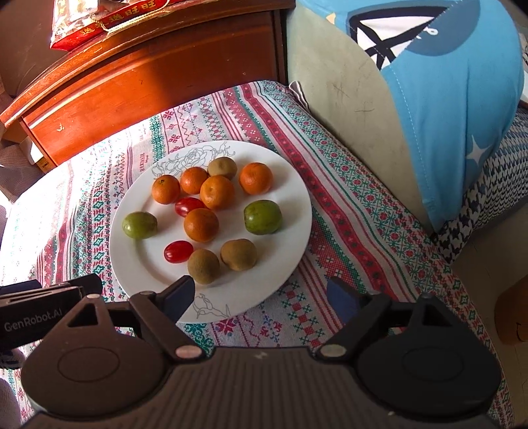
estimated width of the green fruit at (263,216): 3.1 centimetres
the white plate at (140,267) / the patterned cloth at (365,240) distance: 20.6 centimetres
